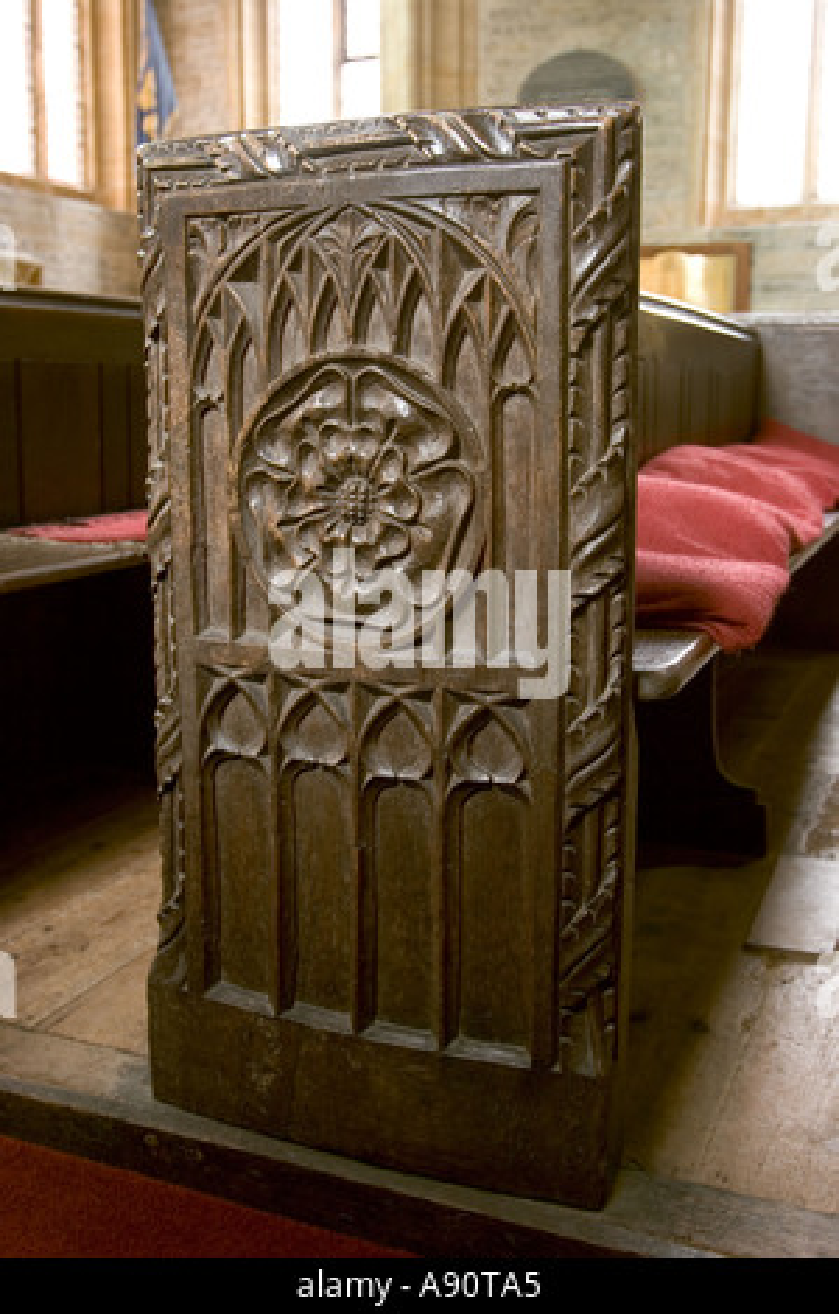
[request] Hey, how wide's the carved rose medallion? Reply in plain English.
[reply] 0.7 ft wide.
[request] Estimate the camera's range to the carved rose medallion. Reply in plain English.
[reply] 5.4 ft from the camera.
